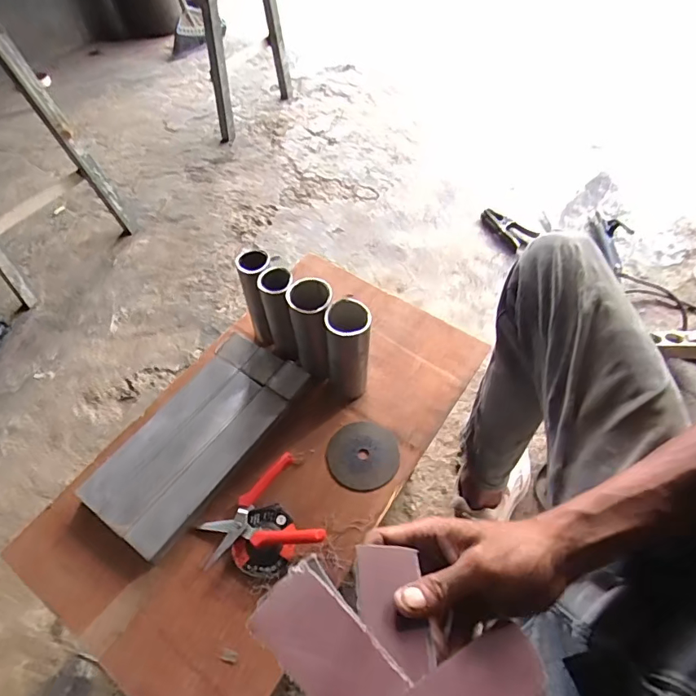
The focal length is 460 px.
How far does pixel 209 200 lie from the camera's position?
58.41 inches

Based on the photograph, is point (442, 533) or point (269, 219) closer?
point (442, 533)

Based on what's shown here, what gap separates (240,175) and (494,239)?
86.2 centimetres

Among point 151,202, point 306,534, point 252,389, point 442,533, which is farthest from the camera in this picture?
point 151,202

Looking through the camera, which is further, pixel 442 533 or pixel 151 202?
pixel 151 202

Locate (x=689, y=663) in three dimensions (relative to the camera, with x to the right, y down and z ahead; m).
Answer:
(0.236, 0.218, 0.319)

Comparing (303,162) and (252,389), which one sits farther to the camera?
(303,162)

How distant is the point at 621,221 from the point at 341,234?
0.82m

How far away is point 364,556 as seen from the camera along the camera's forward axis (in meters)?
0.32

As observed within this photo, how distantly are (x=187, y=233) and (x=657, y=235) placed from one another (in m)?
1.40

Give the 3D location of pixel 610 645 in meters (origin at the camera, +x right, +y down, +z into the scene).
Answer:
(0.197, 0.224, 0.348)

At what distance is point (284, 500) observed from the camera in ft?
2.05

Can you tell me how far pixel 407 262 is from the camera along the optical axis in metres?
1.31

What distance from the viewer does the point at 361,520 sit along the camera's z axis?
614 mm

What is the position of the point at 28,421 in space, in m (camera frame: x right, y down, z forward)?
(-0.711, 0.164, 1.026)

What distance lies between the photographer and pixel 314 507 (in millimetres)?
626

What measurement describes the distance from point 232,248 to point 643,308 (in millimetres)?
1125

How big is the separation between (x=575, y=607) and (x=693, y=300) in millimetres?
1157

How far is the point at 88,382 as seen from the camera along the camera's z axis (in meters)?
1.08

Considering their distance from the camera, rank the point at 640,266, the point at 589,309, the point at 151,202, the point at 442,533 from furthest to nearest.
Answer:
the point at 151,202 > the point at 640,266 > the point at 589,309 > the point at 442,533

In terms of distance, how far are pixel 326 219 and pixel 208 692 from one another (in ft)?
3.98

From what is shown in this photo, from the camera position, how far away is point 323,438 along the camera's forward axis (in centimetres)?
68.7

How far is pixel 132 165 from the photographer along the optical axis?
1612 millimetres
